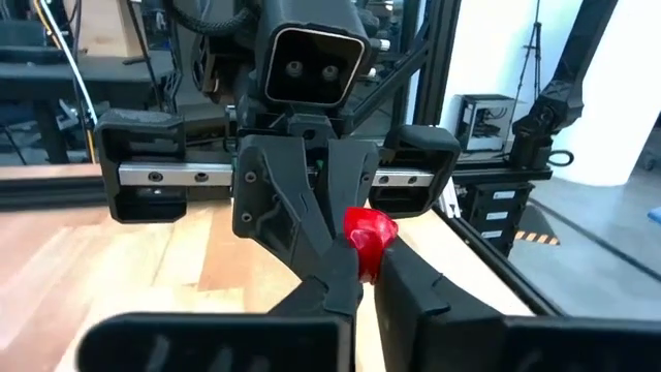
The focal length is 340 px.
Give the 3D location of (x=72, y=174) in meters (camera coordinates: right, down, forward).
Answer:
(-0.427, -0.026, 0.543)

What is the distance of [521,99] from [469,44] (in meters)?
0.819

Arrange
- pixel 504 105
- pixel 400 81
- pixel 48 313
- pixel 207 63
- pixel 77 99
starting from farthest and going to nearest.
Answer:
pixel 504 105 → pixel 77 99 → pixel 400 81 → pixel 48 313 → pixel 207 63

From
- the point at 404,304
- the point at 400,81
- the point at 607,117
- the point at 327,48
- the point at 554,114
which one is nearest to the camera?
the point at 404,304

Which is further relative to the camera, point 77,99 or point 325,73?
point 77,99

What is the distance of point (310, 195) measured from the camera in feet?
0.469

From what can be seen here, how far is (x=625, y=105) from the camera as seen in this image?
2.382m

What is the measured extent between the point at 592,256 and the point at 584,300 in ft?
1.420

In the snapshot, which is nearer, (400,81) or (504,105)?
(400,81)

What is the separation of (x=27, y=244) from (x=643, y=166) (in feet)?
13.145

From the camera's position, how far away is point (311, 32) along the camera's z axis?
5.59 inches

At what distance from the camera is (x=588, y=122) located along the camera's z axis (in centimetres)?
252.0

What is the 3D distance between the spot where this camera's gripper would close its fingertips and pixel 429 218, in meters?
0.405

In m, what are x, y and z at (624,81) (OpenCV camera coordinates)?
(2.051, -0.766, 2.335)

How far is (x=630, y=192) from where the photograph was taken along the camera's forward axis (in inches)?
99.82

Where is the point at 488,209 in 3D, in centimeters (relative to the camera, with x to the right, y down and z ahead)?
(28.9, 3.6, 62.3)

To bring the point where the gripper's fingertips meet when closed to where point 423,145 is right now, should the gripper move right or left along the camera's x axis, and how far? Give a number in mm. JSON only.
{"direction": "right", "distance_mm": 41}

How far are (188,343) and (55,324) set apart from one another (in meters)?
0.358

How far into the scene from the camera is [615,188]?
8.507 ft

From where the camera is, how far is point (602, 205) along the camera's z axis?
2.341 meters

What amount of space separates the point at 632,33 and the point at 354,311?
313.3 cm

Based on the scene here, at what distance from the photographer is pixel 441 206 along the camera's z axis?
1.677 ft

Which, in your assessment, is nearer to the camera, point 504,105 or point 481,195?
point 481,195

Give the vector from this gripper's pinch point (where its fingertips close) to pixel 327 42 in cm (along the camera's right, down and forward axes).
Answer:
(-1.3, -8.4, 3.9)

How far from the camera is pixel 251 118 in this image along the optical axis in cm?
17.0

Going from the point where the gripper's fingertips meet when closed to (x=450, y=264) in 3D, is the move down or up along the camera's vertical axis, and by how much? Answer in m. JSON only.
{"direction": "down", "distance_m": 0.069}

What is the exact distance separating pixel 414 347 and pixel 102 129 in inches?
5.43
